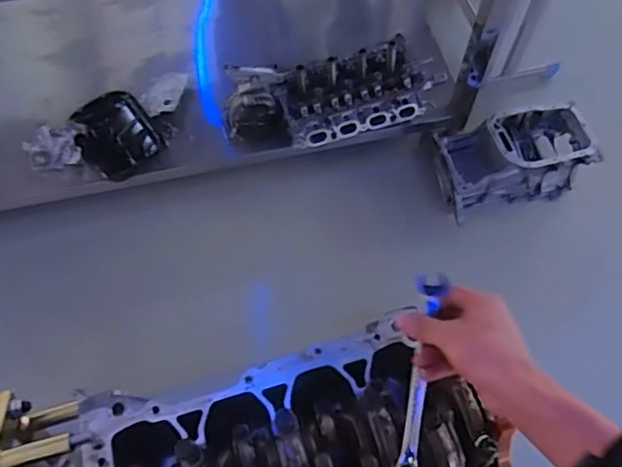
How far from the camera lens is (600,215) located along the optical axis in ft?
7.63

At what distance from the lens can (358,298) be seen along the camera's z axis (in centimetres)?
199.8

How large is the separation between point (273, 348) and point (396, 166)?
0.77 meters

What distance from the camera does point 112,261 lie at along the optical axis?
185.2 cm

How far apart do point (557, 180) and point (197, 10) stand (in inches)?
48.28

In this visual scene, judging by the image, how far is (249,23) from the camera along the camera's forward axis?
194.4 cm

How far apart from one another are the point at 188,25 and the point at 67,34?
14.39 inches

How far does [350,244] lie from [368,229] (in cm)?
8.5

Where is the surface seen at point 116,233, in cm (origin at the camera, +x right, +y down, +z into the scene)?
(-60.0, -0.1, 183.8)

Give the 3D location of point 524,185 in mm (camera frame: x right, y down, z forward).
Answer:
(598, -134, 1600)

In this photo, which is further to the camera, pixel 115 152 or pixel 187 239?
pixel 187 239

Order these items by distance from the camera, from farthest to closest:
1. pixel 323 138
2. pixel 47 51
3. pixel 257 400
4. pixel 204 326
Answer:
pixel 204 326 → pixel 47 51 → pixel 323 138 → pixel 257 400

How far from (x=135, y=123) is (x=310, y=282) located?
2.669 ft

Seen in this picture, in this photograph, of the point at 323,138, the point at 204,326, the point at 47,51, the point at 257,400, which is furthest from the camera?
the point at 204,326

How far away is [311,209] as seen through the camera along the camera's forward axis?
76.42 inches

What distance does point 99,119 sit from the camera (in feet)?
5.21

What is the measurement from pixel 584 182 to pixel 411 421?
2083 mm

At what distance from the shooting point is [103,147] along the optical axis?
62.66 inches

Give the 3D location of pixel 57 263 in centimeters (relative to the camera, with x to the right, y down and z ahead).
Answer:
(-74.9, 8.7, 177.0)

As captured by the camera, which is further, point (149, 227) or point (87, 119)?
point (149, 227)

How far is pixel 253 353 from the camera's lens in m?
2.04

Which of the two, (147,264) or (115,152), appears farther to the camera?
(147,264)

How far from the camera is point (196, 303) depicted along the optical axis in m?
1.99
